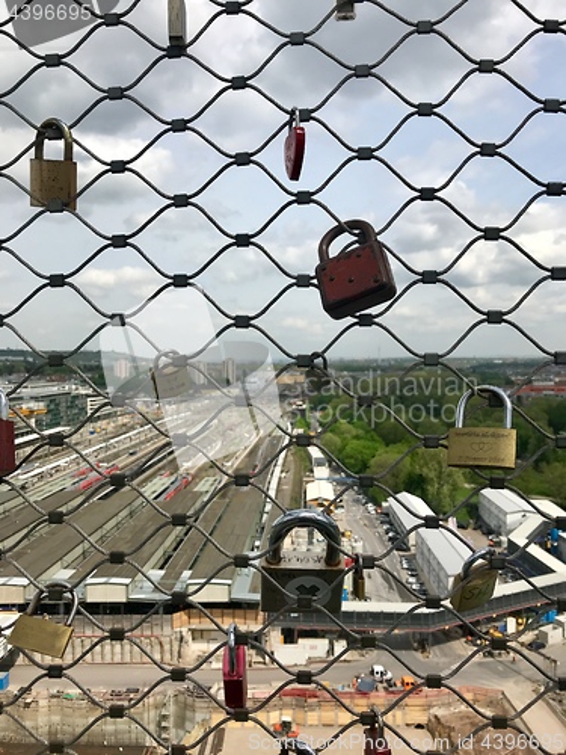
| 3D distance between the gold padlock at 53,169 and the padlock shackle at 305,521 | 36.0 cm. |
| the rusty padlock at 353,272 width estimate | 5.8 cm. |
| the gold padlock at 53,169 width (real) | 3.8 cm. |
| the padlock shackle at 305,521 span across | 5.5 cm. |
